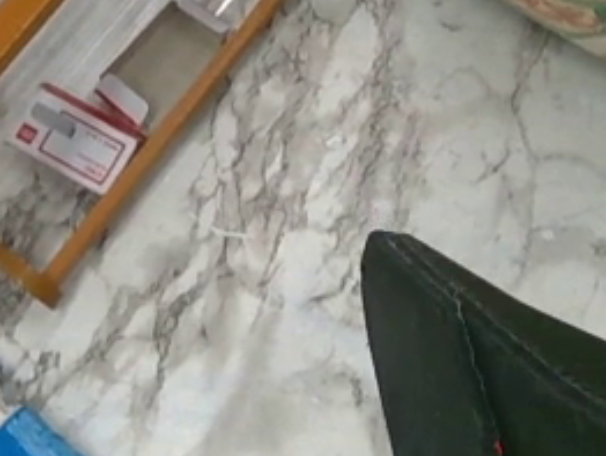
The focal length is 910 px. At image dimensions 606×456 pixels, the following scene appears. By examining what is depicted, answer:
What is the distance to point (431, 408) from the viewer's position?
12.3 cm

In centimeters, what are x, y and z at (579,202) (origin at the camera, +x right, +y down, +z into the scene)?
(14.6, -1.5, 51.9)

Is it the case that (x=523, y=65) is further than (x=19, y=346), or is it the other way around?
(x=523, y=65)

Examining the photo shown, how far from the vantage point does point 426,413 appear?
0.406ft

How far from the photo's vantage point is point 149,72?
51.7 cm

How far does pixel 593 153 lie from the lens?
0.53 metres

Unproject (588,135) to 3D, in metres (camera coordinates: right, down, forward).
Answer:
(0.155, -0.053, 0.529)

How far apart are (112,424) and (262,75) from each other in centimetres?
21.4

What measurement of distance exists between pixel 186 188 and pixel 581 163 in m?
0.22

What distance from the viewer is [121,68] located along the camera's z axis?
51.6 centimetres

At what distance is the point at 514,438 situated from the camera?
97mm

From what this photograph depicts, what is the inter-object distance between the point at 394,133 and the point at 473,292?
412 mm

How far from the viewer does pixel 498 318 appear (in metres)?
0.11

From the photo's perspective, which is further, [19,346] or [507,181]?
[507,181]

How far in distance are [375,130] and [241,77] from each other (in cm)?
8.3

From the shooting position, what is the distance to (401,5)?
0.55m

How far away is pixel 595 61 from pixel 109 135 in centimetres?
27.9

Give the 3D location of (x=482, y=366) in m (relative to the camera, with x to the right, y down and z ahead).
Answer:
(0.019, 0.015, 0.105)

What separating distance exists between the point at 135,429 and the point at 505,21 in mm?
312

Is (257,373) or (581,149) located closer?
(257,373)

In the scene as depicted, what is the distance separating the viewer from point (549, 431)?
3.50 inches
